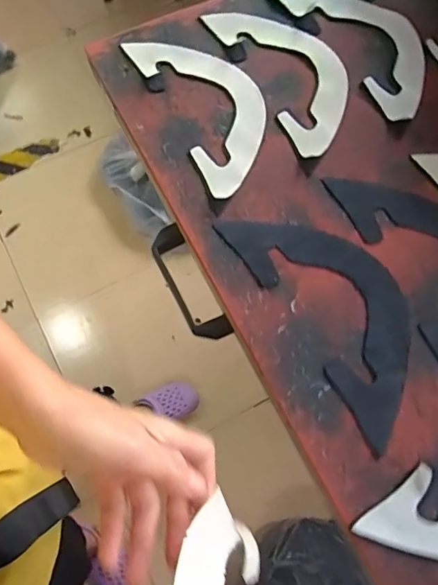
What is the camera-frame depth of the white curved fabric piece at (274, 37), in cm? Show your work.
Edge pixels: (220, 13), (323, 154)
Physical span parallel to the image plane ≈ 21.6 cm
Span in pixels = √((323 − 220)² + (154 − 13)²) = 175 px
Focal length ≈ 470 px
Depth = focal length × physical span ÷ span in pixels = 470 × 21.6 ÷ 175 = 58.0 cm
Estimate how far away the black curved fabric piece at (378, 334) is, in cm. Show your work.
Edge pixels: (218, 220), (383, 453)
Physical span parallel to the image plane ≈ 28.7 cm
Span in pixels = √((383 − 218)² + (453 − 220)²) = 286 px
Depth = focal length × physical span ÷ span in pixels = 470 × 28.7 ÷ 286 = 47.2 cm
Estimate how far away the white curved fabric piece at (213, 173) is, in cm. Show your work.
Edge pixels: (132, 42), (228, 198)
Physical span parallel to the image plane ≈ 21.9 cm
Span in pixels = √((228 − 132)² + (198 − 42)²) = 183 px
Depth = focal length × physical span ÷ span in pixels = 470 × 21.9 ÷ 183 = 56.2 cm
